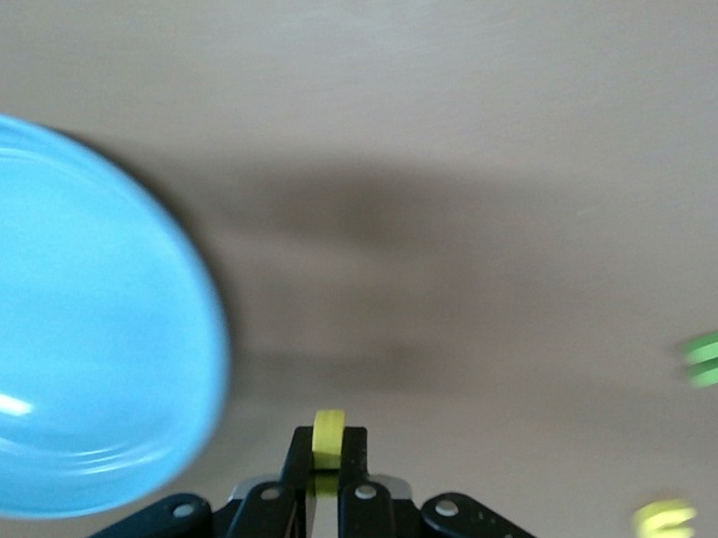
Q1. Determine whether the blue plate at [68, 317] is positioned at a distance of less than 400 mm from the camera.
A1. Yes

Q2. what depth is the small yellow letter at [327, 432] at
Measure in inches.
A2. 5.9 in

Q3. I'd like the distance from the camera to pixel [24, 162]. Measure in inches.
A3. 7.9 in

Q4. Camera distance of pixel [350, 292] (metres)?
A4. 0.228 m

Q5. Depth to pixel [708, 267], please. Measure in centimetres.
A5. 22.3 cm

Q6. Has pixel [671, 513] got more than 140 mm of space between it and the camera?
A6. Yes

